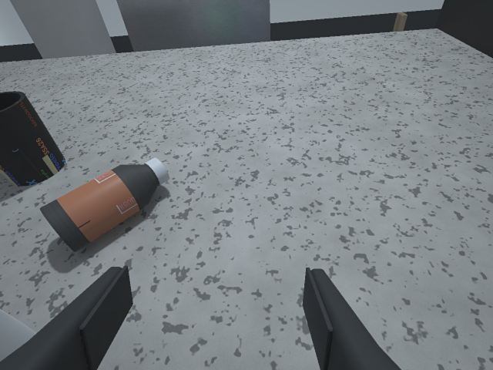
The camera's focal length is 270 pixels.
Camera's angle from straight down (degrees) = 47°
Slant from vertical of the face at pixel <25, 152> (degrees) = 2°
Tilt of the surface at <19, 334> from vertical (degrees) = 1°
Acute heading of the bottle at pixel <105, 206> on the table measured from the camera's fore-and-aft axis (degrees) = 48°
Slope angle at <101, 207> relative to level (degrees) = 58°
